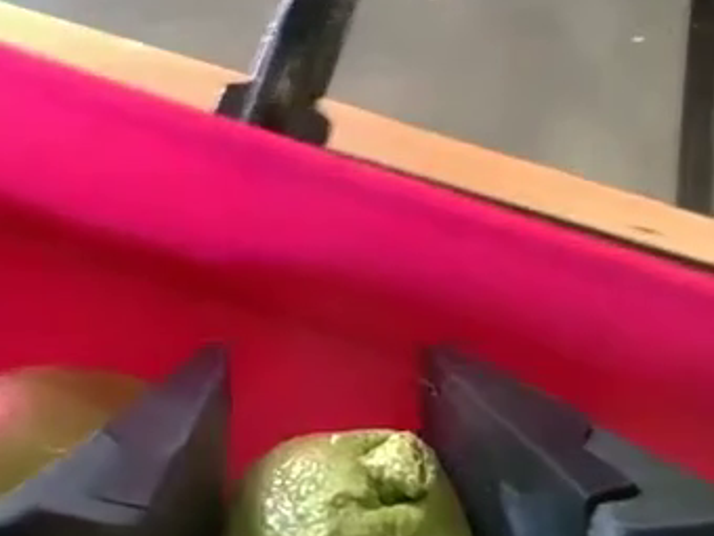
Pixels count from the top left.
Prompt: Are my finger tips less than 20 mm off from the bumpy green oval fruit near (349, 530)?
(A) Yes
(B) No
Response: (B) No

